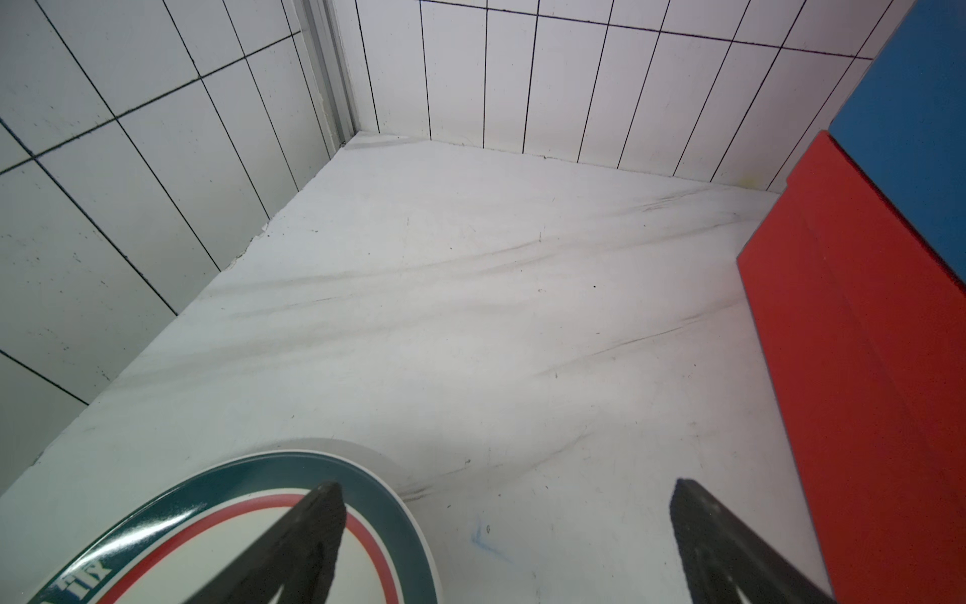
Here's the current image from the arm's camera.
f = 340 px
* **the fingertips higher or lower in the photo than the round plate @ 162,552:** higher
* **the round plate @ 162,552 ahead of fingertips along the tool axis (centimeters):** 2.7
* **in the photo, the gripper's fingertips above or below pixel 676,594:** above
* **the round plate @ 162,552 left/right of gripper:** left
